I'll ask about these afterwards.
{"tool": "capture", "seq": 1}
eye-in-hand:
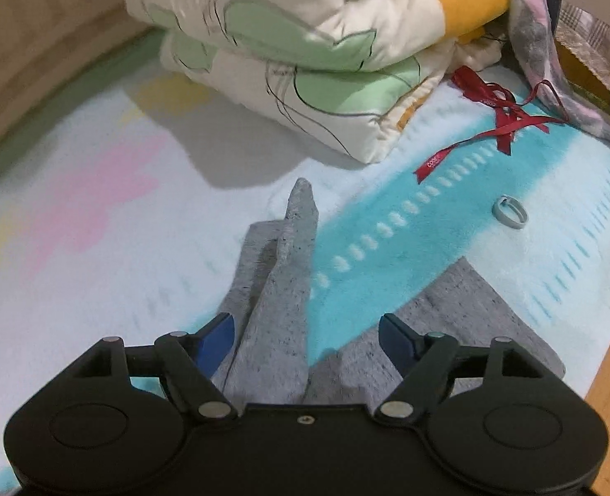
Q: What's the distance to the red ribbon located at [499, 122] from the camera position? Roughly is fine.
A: 0.33 metres
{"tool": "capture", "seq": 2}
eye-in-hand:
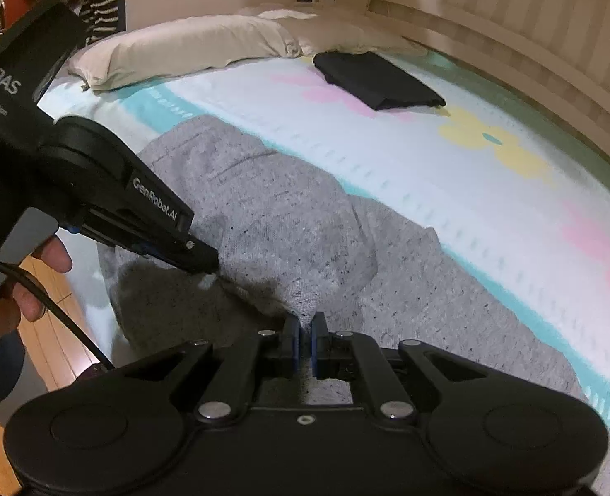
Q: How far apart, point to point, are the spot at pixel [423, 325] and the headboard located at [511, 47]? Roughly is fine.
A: 1.18 metres
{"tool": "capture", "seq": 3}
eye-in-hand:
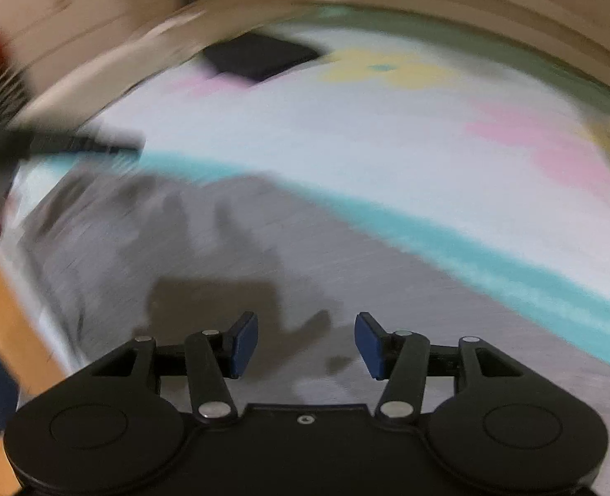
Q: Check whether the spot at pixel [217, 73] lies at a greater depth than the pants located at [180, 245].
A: yes
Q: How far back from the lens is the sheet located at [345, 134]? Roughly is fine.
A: 0.40 metres
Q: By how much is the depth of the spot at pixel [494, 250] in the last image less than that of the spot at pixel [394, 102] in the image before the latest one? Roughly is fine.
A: 0.27 metres
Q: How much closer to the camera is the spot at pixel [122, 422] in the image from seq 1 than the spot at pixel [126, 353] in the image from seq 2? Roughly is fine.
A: 0.13 metres
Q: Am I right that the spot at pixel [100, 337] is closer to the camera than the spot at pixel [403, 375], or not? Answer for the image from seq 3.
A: no
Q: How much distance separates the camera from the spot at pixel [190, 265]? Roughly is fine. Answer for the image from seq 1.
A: 0.27 metres
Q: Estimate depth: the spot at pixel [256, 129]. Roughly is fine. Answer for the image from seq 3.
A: 0.42 metres
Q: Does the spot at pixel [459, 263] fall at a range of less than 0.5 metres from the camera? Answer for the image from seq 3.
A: yes
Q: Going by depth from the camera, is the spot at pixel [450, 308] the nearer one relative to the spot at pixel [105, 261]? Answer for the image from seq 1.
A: yes
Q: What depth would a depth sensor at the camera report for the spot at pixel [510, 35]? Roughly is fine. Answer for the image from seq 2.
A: 0.73 metres
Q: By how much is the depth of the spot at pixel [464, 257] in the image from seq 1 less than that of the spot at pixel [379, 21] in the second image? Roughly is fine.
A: 0.80 metres
